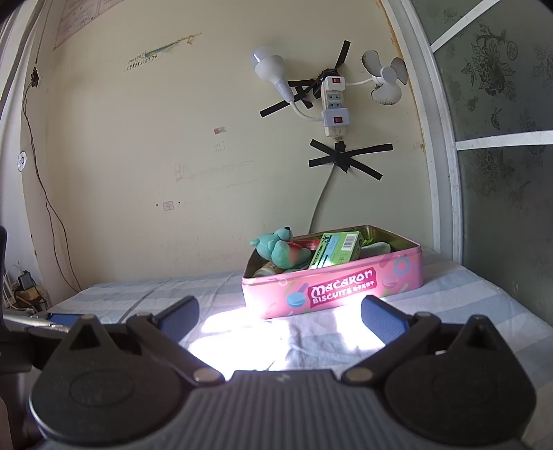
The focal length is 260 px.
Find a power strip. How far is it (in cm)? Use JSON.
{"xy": [335, 114], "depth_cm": 54.7}
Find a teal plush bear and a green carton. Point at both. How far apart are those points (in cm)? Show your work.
Teal plush bear: pixel (275, 247), depth: about 46.7 cm
Green carton: pixel (337, 249), depth: about 44.1 cm
Gap in the image plane: about 10.7 cm
Depth gap = 46.7 - 44.1 = 2.6 cm
Distance = sqrt(gap in the image plane^2 + depth gap^2) = sqrt(10.7^2 + 2.6^2) = 11.0 cm
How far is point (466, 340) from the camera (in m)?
0.062
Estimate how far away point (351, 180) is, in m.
0.643
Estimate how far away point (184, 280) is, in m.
0.669
